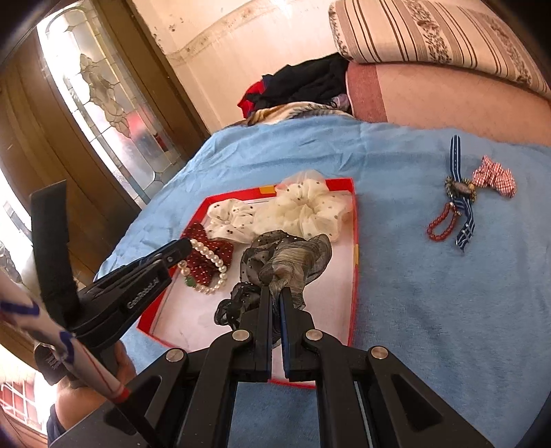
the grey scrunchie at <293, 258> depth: 0.14 m
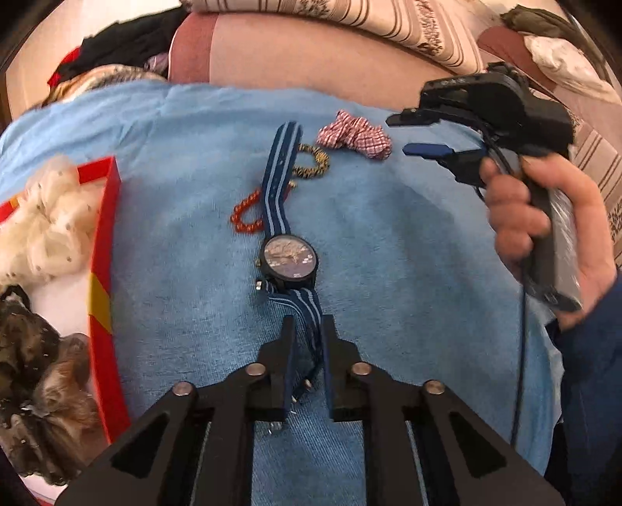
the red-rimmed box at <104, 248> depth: 0.11 m
